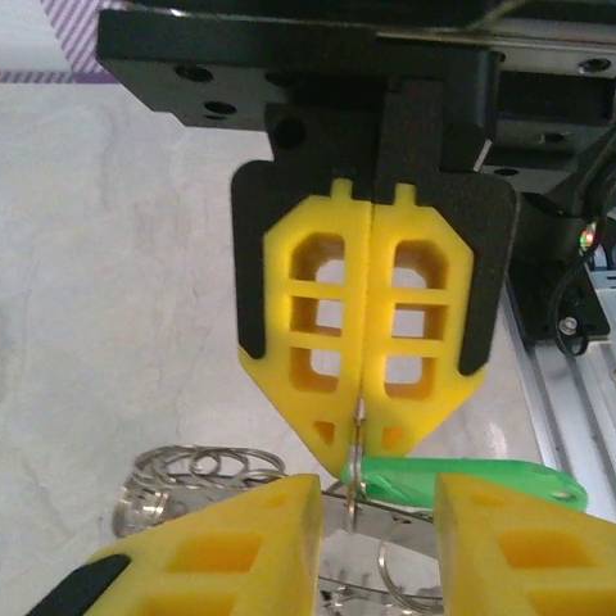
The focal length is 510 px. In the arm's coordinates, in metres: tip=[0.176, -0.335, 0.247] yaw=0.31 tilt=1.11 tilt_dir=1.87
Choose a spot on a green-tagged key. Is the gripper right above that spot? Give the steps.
Green-tagged key: at (413, 479)
Spot straight below the gripper: (374, 529)
Offset right in the picture ≈ 0.007 m
Offset up in the picture ≈ 0.005 m
Picture right, in the arm's axes = (cos(yaw), sin(yaw)) = (cos(0.31), sin(0.31)) = (0.952, 0.305)
Picture up, in the arm's axes = (-sin(yaw), cos(yaw)) = (-0.305, 0.952)
Move = offset right * picture right + offset up * picture up = 0.007 * (0.952, 0.305) + 0.005 * (-0.305, 0.952) = (0.005, 0.007) m
Goal = tip + move = (0.176, -0.335) + (0.005, 0.007) = (0.181, -0.328) m
Length of the move = sqrt(0.005^2 + 0.007^2) = 0.009 m
Lined up (within 0.02 m)? 0.009 < 0.02, so yes
